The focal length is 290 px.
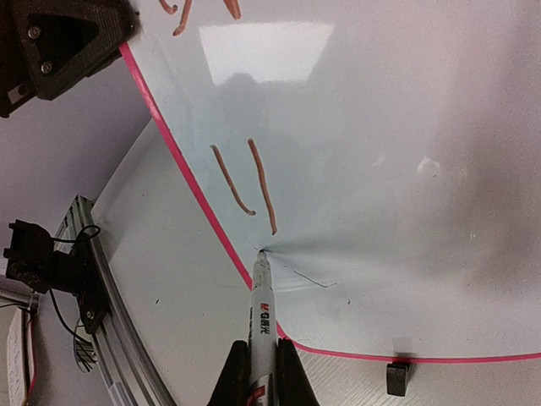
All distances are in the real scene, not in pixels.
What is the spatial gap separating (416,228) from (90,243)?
1.678 ft

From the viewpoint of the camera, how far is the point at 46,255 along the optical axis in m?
0.337

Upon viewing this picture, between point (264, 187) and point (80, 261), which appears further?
point (80, 261)

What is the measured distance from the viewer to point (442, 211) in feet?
0.314

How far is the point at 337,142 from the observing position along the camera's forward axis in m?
0.098

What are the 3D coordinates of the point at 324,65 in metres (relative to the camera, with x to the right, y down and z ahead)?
(0.019, -0.044, 0.083)

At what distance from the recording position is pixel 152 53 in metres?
0.102

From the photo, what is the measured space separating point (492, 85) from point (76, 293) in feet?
1.755

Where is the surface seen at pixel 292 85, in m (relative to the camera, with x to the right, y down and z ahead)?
(0.009, -0.040, 0.092)

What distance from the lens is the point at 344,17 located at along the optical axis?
0.072 m

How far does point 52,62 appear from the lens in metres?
0.114

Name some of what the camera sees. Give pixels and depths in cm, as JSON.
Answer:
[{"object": "white marker", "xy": [263, 309], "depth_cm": 10.5}, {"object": "whiteboard", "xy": [389, 152], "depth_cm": 9.2}]

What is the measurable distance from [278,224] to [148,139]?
17.53 inches

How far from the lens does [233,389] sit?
0.213 ft

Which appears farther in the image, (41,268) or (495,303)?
(41,268)

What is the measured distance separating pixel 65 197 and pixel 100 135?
0.153 metres

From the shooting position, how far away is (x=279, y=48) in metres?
0.085

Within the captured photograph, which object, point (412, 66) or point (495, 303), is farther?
point (495, 303)
